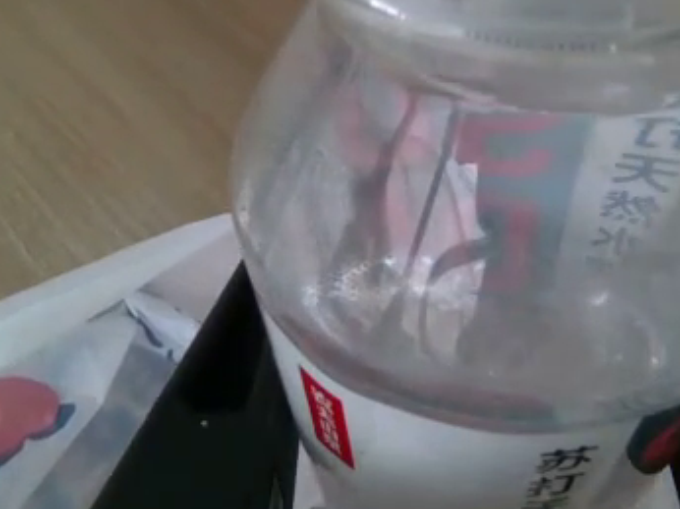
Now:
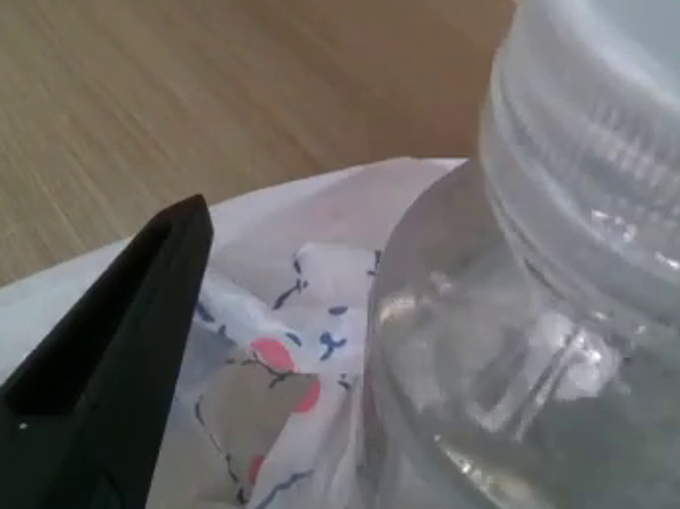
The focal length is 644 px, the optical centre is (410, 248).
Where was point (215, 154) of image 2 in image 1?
[157, 161]
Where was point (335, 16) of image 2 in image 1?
[273, 19]
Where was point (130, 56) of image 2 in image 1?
[72, 70]
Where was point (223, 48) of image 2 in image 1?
[163, 57]
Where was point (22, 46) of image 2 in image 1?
out of view
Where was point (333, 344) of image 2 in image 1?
hidden
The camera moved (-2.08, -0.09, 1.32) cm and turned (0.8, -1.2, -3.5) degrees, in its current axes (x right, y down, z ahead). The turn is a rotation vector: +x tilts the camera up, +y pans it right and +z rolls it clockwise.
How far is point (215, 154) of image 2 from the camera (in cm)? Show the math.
Same point in image 1: (157, 161)
Lens distortion: small
Without the rotation = (157, 161) rotated by (-0.8, 1.2, 3.5) degrees = (178, 156)
Disparity in x = 178 - 215 = -37 px
Pixels from centre = 178 - 410 = -232 px
Depth = (focal length · move right - pixels from centre · move ahead) / disparity = (644 · (-2.08) - (-232) · 1.32) / (-37) = (-1339.52 - (-306.24)) / (-37) = -1033.28 / (-37) = 27.9 cm
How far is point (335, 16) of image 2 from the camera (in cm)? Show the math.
Same point in image 1: (273, 19)
Lens distortion: small
Without the rotation = (273, 19) rotated by (-0.8, 1.2, 3.5) degrees = (301, 23)
Disparity in x = 301 - 335 = -34 px
Pixels from centre = 301 - 410 = -109 px
Depth = (focal length · move right - pixels from centre · move ahead) / disparity = (644 · (-2.08) - (-109) · 1.32) / (-34) = (-1339.52 - (-143.88)) / (-34) = -1195.64 / (-34) = 35.2 cm
